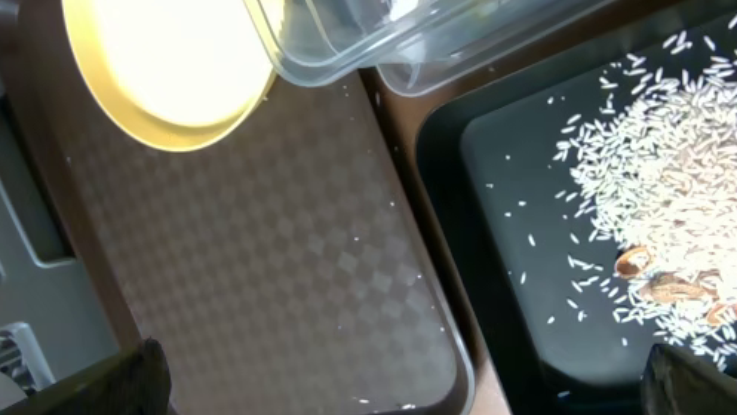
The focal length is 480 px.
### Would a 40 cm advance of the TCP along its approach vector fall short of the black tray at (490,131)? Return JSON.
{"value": false}

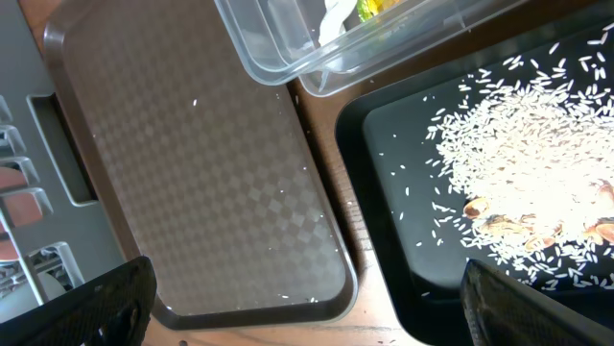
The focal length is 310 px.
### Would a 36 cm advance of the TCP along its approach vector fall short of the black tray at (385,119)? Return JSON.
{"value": false}

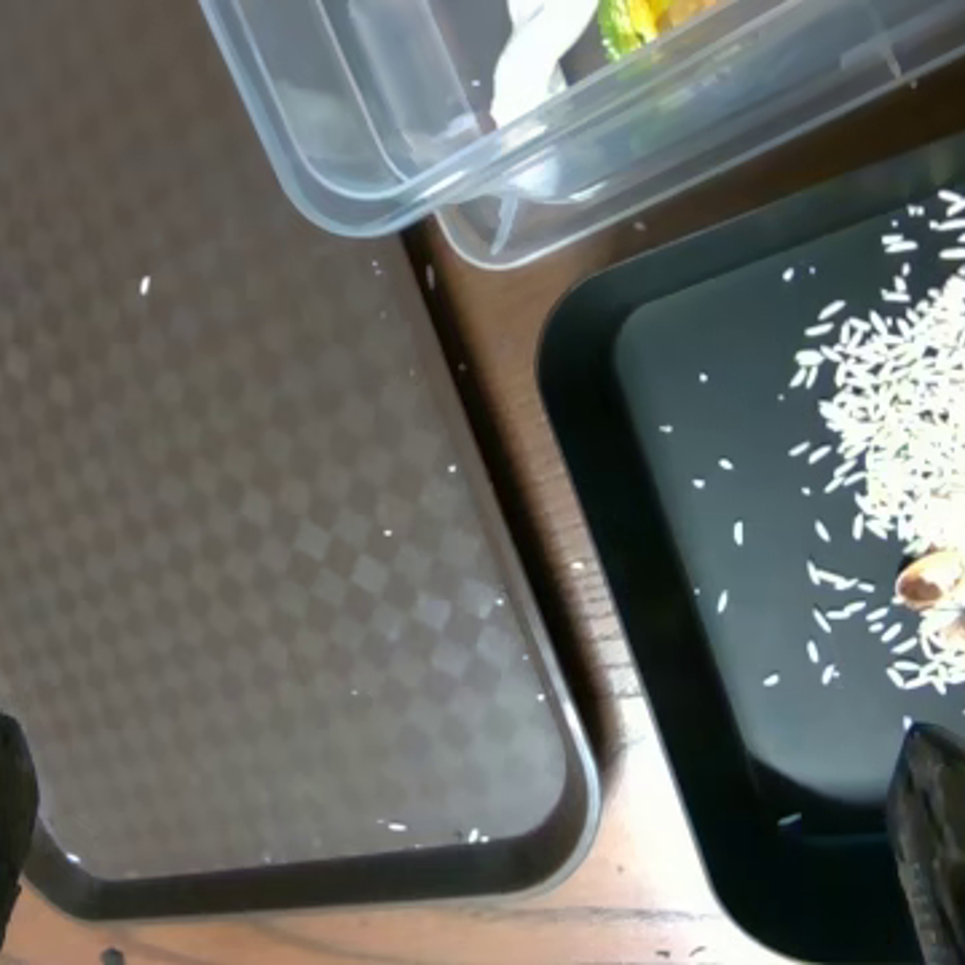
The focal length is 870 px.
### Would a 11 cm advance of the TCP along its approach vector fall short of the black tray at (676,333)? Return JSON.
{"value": true}

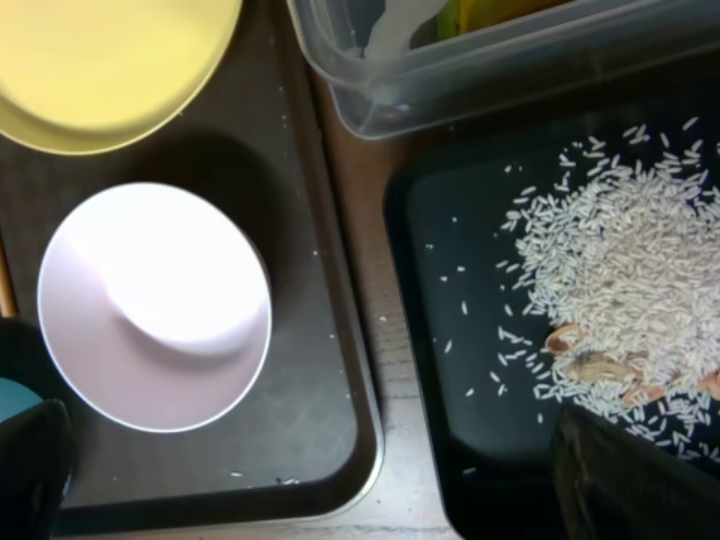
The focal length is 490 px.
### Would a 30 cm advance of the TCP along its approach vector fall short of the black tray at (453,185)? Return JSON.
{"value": false}

